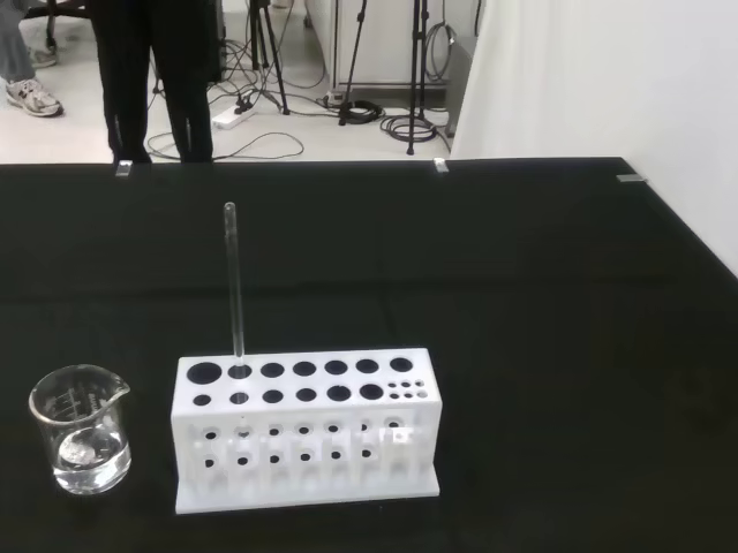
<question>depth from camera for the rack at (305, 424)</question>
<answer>About 60.3 centimetres.</answer>
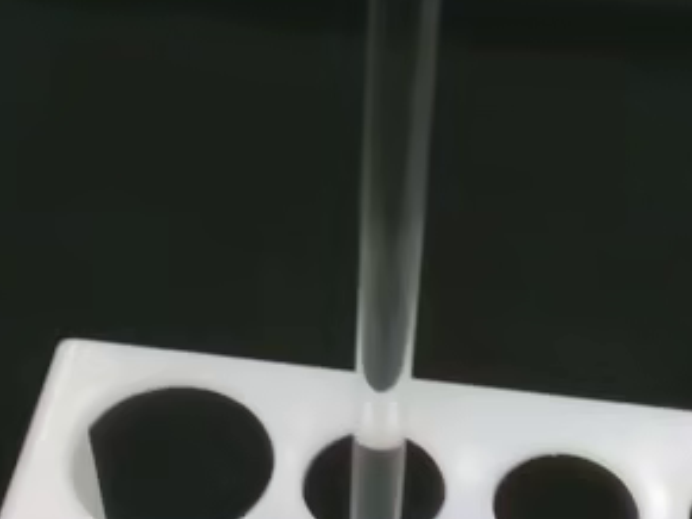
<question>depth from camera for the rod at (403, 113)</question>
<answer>About 18.3 centimetres.</answer>
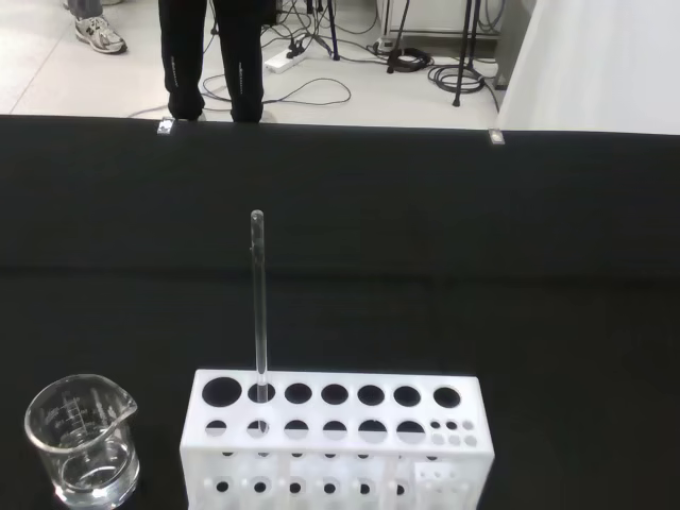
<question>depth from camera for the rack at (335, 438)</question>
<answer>About 47.7 centimetres.</answer>
